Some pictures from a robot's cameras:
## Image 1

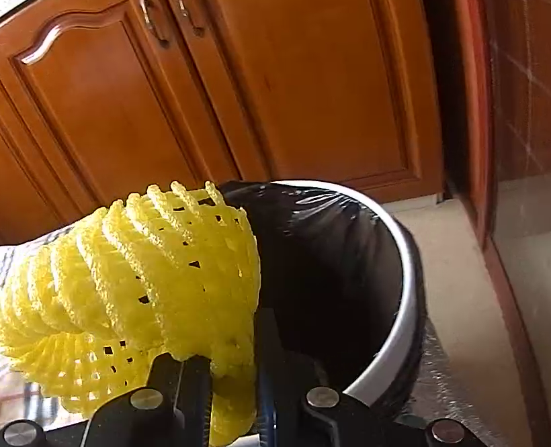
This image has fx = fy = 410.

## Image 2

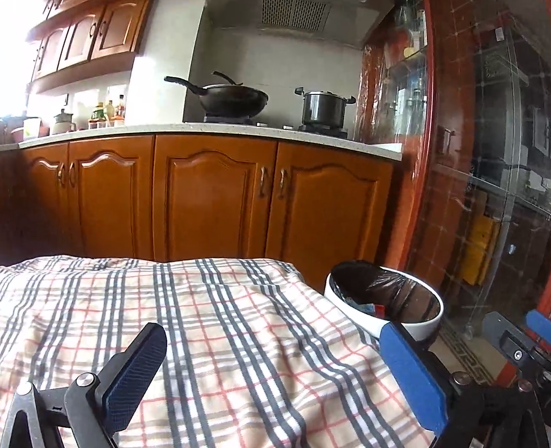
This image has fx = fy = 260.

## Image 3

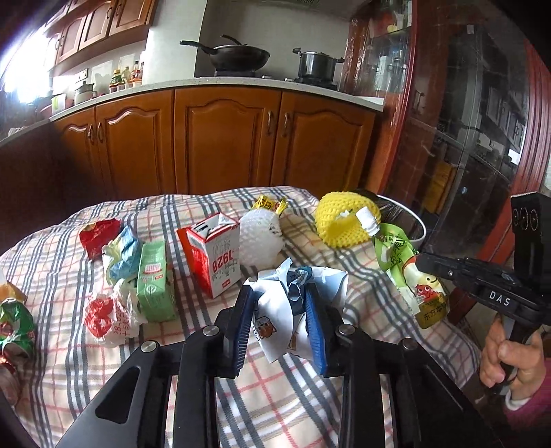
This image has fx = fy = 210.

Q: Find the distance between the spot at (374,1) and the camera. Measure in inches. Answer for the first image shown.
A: It's about 23.9 inches away.
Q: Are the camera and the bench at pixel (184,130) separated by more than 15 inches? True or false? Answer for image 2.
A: True.
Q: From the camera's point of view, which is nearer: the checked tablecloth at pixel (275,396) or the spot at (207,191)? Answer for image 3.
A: I'd say the checked tablecloth at pixel (275,396).
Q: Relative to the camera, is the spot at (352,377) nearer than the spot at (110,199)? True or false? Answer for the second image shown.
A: True.
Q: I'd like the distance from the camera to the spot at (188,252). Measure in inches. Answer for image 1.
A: I'd say 4.3 inches.
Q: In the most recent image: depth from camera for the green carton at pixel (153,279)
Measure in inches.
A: It's about 8.2 inches away.
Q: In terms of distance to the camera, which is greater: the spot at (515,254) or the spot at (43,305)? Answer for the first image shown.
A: Probably the spot at (515,254).
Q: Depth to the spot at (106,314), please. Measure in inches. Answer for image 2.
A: The spot at (106,314) sits about 10.7 inches away.
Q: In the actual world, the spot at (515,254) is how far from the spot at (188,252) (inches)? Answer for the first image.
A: approx 25.1 inches
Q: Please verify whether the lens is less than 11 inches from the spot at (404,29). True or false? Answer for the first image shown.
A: False.
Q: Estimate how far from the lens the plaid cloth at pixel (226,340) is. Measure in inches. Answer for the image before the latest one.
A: Roughly 10.6 inches from the viewpoint.
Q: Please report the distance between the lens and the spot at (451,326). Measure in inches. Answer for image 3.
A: Roughly 9.4 inches from the viewpoint.
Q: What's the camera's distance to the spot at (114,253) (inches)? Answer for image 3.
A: It's 9.2 inches away.
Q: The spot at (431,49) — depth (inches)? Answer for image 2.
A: Around 29.3 inches.
